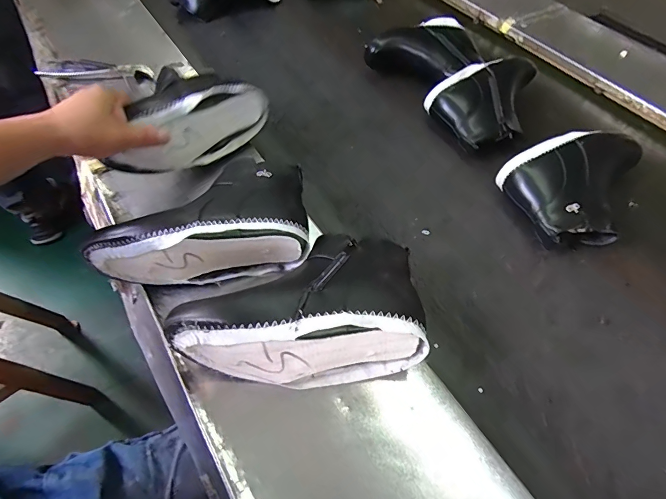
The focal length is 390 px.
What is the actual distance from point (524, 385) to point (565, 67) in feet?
2.179

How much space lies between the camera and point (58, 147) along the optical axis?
0.430 meters

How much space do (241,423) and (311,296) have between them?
0.144 m

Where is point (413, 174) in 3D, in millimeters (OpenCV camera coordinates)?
(129, -120, 625)

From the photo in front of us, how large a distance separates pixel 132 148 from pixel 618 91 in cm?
85.0

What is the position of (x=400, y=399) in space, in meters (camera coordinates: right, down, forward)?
(0.069, 0.153, 0.396)

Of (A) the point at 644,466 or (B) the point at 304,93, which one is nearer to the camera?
(A) the point at 644,466

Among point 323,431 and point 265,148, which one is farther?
point 265,148

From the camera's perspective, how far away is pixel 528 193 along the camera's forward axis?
1.834 feet

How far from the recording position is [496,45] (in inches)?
35.28

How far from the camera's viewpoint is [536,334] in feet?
1.584

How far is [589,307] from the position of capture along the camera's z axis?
1.671 ft

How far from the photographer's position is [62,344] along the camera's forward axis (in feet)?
3.606

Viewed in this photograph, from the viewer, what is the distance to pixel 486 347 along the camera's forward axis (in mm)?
469

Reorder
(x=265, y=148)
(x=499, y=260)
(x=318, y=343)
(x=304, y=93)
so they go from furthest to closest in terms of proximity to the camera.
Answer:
1. (x=304, y=93)
2. (x=265, y=148)
3. (x=499, y=260)
4. (x=318, y=343)

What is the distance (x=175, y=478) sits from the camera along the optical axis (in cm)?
47.6

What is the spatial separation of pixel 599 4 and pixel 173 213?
104.13 inches

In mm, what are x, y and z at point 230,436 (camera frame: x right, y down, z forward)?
(-98, 179, 372)

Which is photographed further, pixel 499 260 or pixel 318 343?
pixel 499 260

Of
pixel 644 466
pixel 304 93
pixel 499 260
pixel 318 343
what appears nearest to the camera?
pixel 318 343

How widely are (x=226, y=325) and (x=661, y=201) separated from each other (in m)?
0.691

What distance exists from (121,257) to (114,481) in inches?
10.65

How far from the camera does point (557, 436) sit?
411 mm
